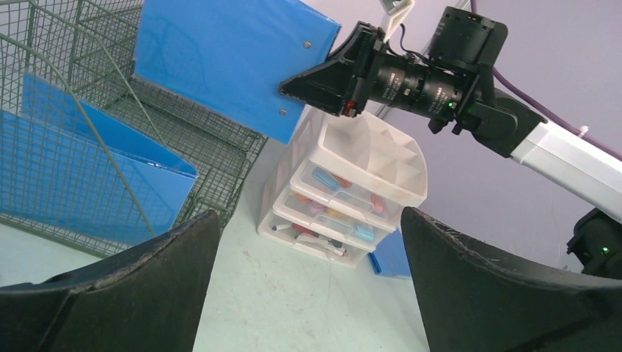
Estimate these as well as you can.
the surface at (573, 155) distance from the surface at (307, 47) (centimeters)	32
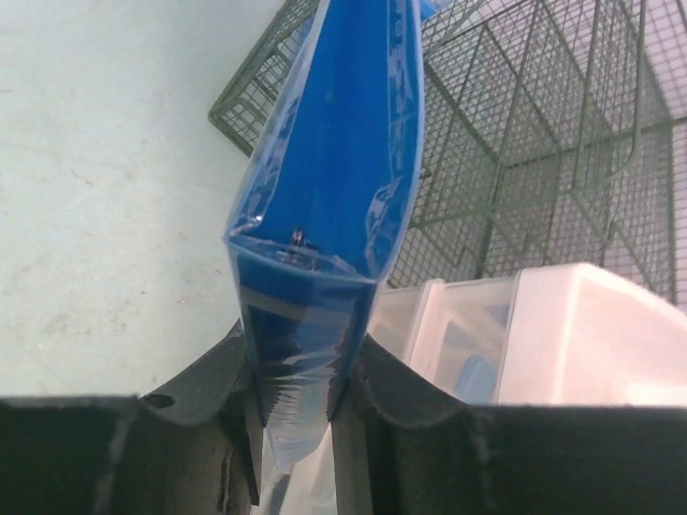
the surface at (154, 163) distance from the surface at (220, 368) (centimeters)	28
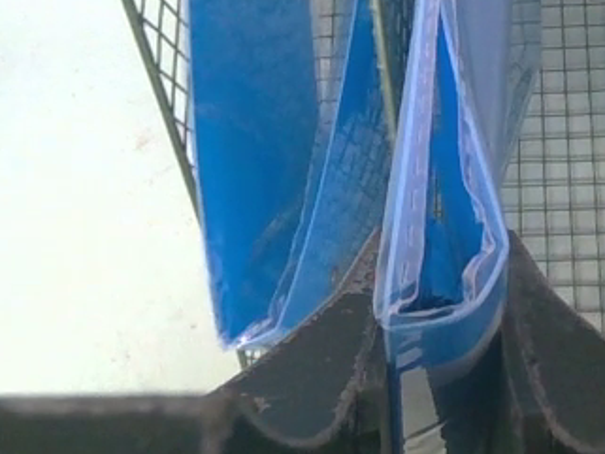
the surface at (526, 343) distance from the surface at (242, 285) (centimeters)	19
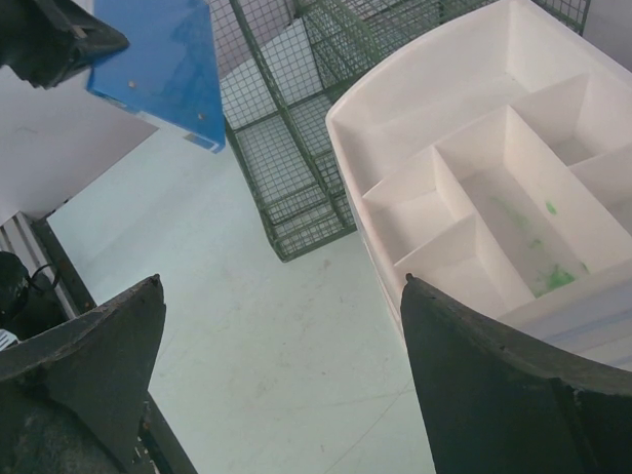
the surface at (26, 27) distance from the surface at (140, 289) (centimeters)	31
